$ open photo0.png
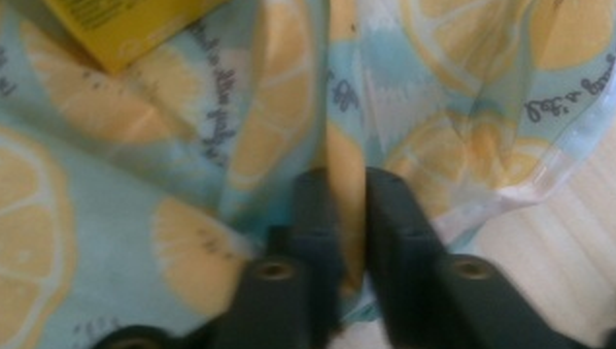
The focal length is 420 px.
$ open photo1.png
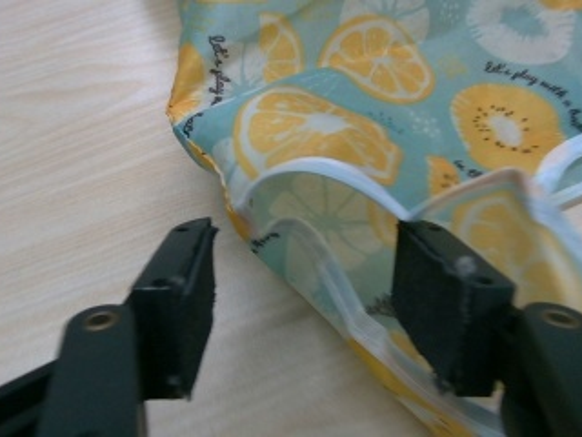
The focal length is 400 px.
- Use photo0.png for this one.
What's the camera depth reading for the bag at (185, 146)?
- 9.4 centimeters or so.
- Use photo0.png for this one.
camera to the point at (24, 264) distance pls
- The camera is 7.6 centimeters from the point at (24, 264).
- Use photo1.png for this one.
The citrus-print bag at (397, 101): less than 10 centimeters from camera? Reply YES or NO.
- NO.
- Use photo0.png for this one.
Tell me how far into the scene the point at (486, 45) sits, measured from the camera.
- Roughly 11.3 centimeters from the viewpoint.
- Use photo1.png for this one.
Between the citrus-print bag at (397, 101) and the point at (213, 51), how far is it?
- 7.9 centimeters
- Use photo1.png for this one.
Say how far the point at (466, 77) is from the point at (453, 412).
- It comes to 14.7 centimeters.
